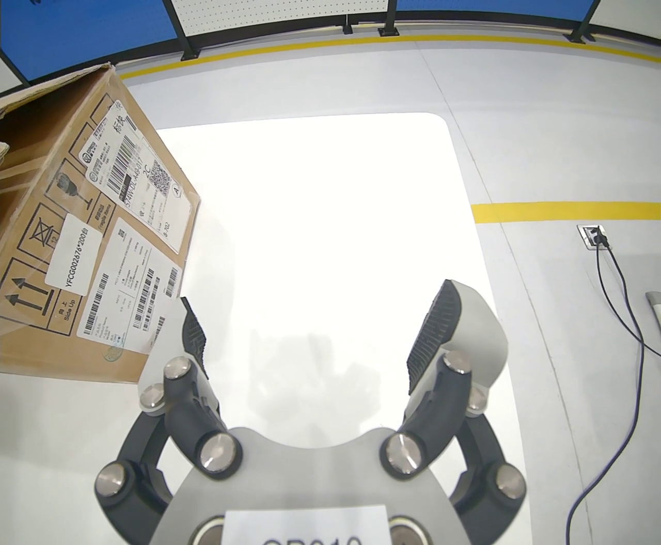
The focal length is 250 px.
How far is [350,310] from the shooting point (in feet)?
0.842

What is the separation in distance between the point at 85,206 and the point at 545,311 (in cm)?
119.6

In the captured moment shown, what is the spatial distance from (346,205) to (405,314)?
0.488ft

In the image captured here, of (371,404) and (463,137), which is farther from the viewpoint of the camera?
(463,137)

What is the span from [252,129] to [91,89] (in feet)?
0.773

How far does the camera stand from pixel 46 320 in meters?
0.139

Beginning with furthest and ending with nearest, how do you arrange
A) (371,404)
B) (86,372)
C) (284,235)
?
(284,235) → (371,404) → (86,372)

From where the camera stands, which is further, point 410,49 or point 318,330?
point 410,49

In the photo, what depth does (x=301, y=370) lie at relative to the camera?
0.778 feet

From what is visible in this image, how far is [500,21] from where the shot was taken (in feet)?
5.364

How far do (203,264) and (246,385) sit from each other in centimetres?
14.5

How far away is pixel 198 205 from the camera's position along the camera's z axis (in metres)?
0.324

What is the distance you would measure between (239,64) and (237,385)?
7.243 feet

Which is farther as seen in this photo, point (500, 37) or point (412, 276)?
point (500, 37)

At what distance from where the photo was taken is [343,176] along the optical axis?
1.078ft

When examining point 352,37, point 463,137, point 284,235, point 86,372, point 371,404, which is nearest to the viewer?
point 86,372

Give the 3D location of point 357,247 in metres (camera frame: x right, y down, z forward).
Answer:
(0.041, -0.025, 0.285)

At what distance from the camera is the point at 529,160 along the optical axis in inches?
45.83

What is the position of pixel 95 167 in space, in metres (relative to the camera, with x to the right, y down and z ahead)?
(-0.164, -0.075, 0.173)

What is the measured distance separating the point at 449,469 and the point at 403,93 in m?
1.764

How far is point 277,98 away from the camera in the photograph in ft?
4.873

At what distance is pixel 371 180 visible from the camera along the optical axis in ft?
1.057

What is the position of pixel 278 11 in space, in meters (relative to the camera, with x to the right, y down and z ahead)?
(-0.296, -1.841, 1.618)
